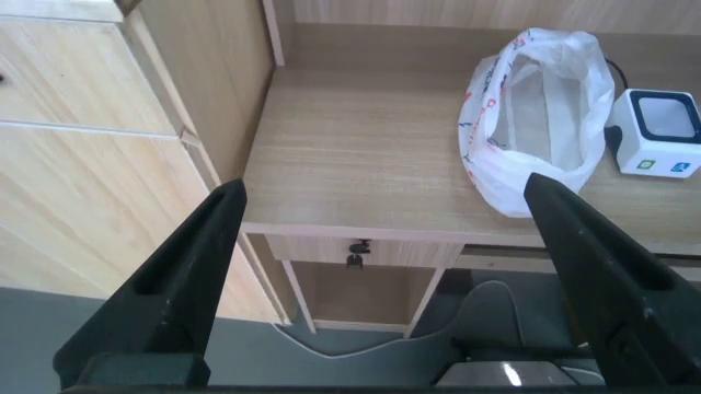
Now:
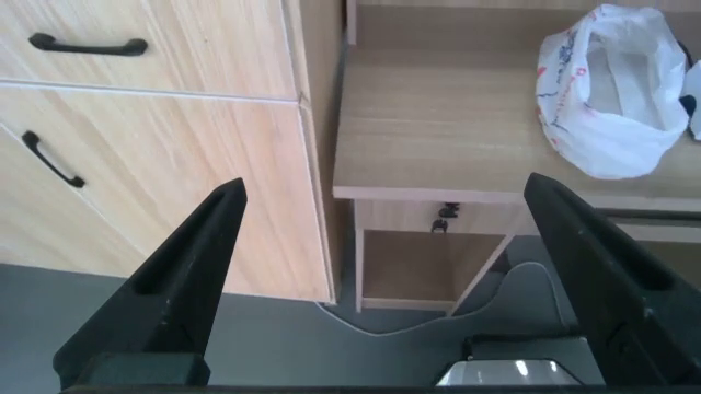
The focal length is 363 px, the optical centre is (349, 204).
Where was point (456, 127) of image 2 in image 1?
[373, 156]
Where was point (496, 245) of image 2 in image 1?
[432, 275]
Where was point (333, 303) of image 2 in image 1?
[289, 324]
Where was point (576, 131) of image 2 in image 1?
[485, 167]
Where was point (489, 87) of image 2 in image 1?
[415, 112]
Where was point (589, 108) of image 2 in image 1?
[491, 145]
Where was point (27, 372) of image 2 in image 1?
out of view
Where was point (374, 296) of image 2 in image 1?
[324, 318]
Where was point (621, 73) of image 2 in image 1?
[555, 99]
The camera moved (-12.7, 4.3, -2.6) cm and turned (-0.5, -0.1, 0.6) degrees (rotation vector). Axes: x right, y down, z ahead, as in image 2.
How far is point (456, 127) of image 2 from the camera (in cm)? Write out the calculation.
In image 1: (373, 156)
Lens distortion: small
With the camera's turn undone = (373, 156) rotated by (0.5, 0.1, -0.6) degrees = (373, 153)
Shift in x = 373 - 456 = -83 px
Pixels from centre = 373 - 349 = 24 px
Depth = (focal length · move right - pixels from centre · move ahead) / shift = (363 · (-12.7) - 24 · (-2.6)) / (-83) = (-4610.1 - (-62.4)) / (-83) = -4547.7 / (-83) = 54.8 cm
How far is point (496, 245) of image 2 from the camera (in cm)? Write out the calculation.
In image 1: (432, 275)
Lens distortion: small
With the camera's turn undone = (432, 275) rotated by (0.5, 0.1, -0.6) degrees = (433, 271)
Shift in x = 433 - 496 = -63 px
Pixels from centre = 433 - 349 = 84 px
Depth = (focal length · move right - pixels from centre · move ahead) / shift = (363 · (-12.7) - 84 · (-2.6)) / (-63) = (-4610.1 - (-218.4)) / (-63) = -4391.7 / (-63) = 69.7 cm
